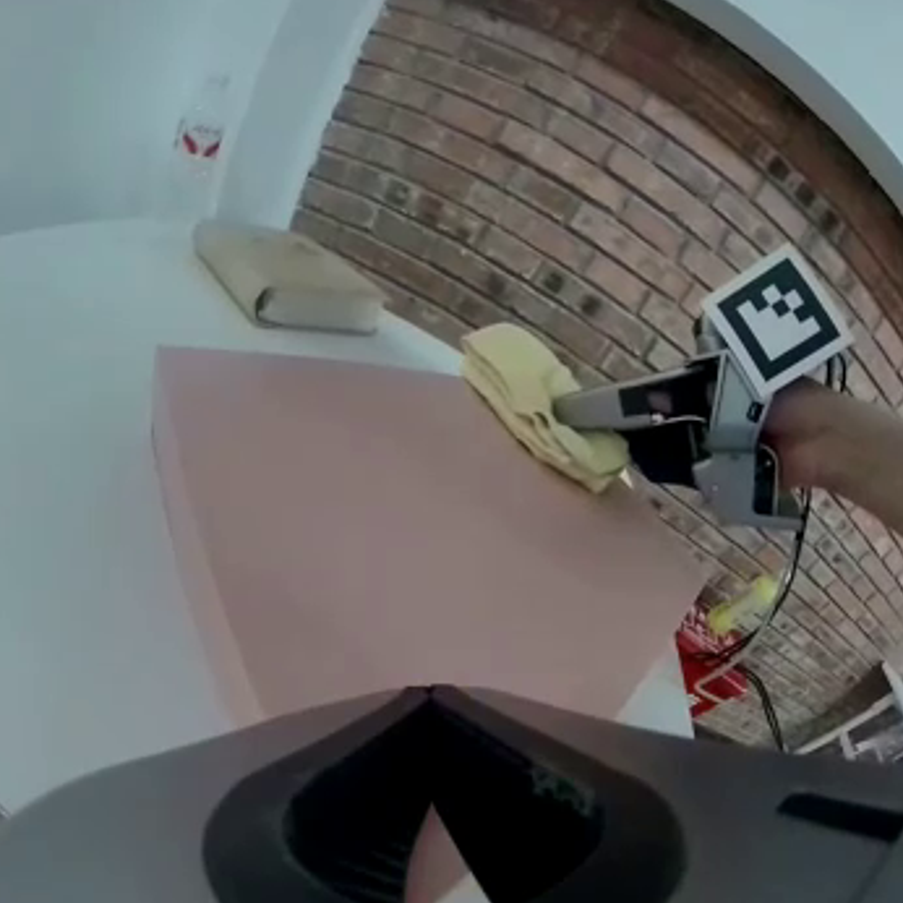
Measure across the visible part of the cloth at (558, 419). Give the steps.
Real size ~ 15.3 cm
Endpoints: (472, 334), (615, 476)
Size in pixels = sqrt((615 - 472)**2 + (476 - 334)**2) = 202 px
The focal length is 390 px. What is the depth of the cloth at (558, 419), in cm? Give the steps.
Distance from the camera = focal length * real size / size in pixels = 390 * 15.3 / 202 = 29.5 cm
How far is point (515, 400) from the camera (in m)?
0.279
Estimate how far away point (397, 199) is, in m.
0.619
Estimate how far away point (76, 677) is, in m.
0.112
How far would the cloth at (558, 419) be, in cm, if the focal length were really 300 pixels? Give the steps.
Distance from the camera = focal length * real size / size in pixels = 300 * 15.3 / 202 = 22.7 cm
